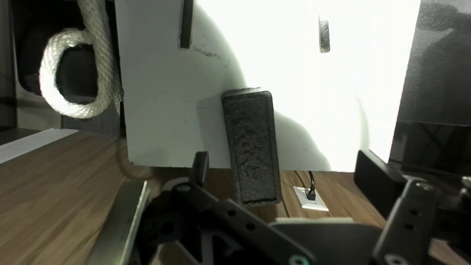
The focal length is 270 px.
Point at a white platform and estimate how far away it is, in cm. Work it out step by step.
Pixel: (336, 88)
Edge pixels: (123, 85), (402, 85)
Span in pixels = 402 - 123 = 279 px
Physical span ≈ 29.6 cm
Depth = focal length · physical span / span in pixels = 270 · 29.6 / 279 = 28.6 cm
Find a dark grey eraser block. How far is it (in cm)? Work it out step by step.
Pixel: (247, 103)
Edge pixels: (229, 150), (276, 144)
Span in pixels = √((276 - 229)² + (150 - 144)²) = 47 px
Physical span ≈ 4.8 cm
Depth = focal length · physical span / span in pixels = 270 · 4.8 / 47 = 27.6 cm
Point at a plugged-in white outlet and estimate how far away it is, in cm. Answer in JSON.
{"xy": [316, 204], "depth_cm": 88.3}
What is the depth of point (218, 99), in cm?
29.3
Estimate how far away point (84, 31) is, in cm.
27.8
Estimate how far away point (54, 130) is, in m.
1.274
